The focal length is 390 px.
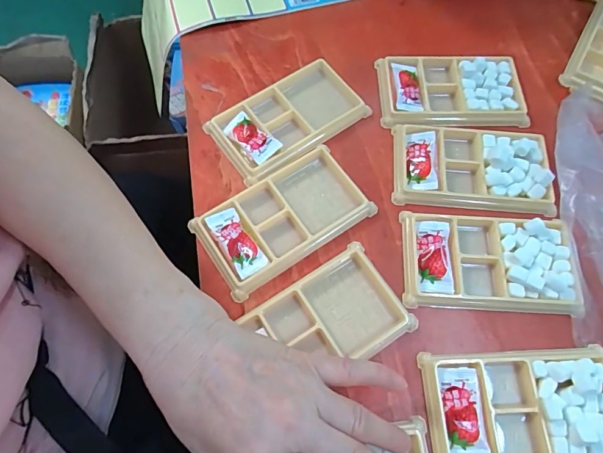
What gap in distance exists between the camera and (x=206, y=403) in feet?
0.714

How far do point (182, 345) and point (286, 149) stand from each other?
0.618ft

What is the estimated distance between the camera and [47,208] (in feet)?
0.790

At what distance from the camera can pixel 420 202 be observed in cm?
33.6

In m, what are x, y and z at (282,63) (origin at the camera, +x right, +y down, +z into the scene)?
(-0.019, -0.164, 0.394)

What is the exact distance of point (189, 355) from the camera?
0.742 ft

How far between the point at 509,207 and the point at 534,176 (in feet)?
0.121

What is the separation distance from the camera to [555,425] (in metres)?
0.265

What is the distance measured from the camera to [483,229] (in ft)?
1.066

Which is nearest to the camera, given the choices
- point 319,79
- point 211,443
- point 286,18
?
point 211,443

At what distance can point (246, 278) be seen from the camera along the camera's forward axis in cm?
30.3

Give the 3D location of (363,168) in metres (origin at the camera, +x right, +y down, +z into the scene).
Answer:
(0.056, -0.053, 0.356)

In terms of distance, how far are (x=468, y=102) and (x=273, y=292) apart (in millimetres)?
256

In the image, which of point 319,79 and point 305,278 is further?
point 319,79

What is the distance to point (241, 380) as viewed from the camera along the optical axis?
8.73 inches

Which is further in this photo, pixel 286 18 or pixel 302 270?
pixel 286 18

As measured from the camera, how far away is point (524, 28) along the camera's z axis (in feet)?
1.382

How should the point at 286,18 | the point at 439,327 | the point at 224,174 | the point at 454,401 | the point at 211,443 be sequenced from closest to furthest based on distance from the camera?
the point at 211,443
the point at 454,401
the point at 439,327
the point at 224,174
the point at 286,18

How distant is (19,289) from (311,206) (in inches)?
8.75

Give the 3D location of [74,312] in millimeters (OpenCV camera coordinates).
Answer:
(-186, 71, 321)

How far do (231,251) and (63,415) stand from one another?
6.71 inches

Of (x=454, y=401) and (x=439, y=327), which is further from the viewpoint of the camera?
(x=439, y=327)

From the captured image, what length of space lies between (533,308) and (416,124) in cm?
18.3
